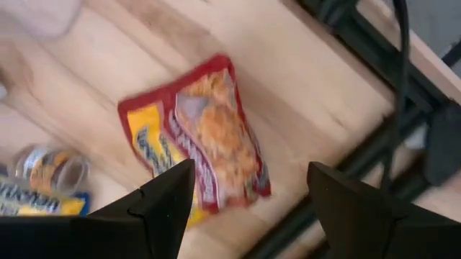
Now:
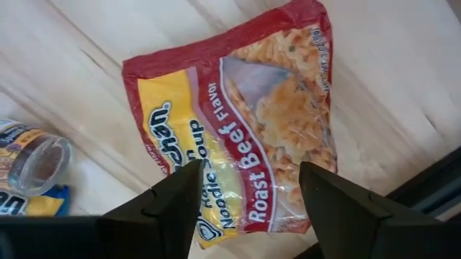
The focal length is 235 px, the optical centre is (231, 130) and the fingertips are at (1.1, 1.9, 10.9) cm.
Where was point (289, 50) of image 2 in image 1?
[210, 88]
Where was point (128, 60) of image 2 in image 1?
[120, 102]
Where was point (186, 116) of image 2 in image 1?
[157, 133]
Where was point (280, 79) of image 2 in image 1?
[207, 105]
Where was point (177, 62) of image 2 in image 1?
[150, 100]
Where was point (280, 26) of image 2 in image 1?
[207, 71]
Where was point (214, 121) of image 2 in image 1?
[173, 134]
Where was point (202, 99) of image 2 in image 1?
[165, 121]
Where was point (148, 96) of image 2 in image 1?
[134, 122]
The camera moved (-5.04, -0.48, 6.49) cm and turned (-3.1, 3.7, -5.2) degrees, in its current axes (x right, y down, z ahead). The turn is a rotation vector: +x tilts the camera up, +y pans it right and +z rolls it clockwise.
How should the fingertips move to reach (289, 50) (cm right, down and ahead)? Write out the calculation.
Same point in image 1: (210, 88)
Lens distortion: small
Without the rotation = (210, 88) rotated by (3.1, -3.7, 5.2) degrees = (199, 72)
Parallax in x = 199 - 289 = -90 px
Pixels from centre = 199 - 231 = -32 px
Depth = (focal length * move right - pixels from centre * move ahead) / parallax = (235 * (-5.04) - (-32) * 6.49) / (-90) = (-1184.4 - (-207.68)) / (-90) = -976.72 / (-90) = 10.9 cm
Right of the camera = (x - centre x) * depth / focal length = (289 - 231) * 10.9 / 235 = 2.7 cm
Down from the camera = (y - centre y) * depth / focal length = (50 - 130) * 10.9 / 235 = -3.7 cm
From the fingertips = (right, down, depth) - fingertips = (2.7, -3.7, 10.9) - (1.1, 1.9, 10.9) = (1.6, -5.6, 0.0) cm
Is that point where the fingertips would close? no
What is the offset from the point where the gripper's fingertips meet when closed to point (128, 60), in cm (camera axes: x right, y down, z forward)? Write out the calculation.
Same point in image 1: (120, 102)
Lens distortion: small
Without the rotation = (120, 102) rotated by (3.1, -3.7, 5.2) degrees = (103, 77)
Parallax in x = 103 - 128 = -25 px
Pixels from centre = 103 - 231 = -128 px
Depth = (focal length * move right - pixels from centre * move ahead) / parallax = (235 * (-5.04) - (-128) * 6.49) / (-25) = (-1184.4 - (-830.72)) / (-25) = -353.68 / (-25) = 14.1 cm
Right of the camera = (x - centre x) * depth / focal length = (128 - 231) * 14.1 / 235 = -6.2 cm
Down from the camera = (y - centre y) * depth / focal length = (60 - 130) * 14.1 / 235 = -4.2 cm
From the fingertips = (right, down, depth) - fingertips = (-6.2, -4.2, 14.1) - (1.1, 1.9, 10.9) = (-7.3, -6.1, 3.2) cm
Is that point where the fingertips would close? no
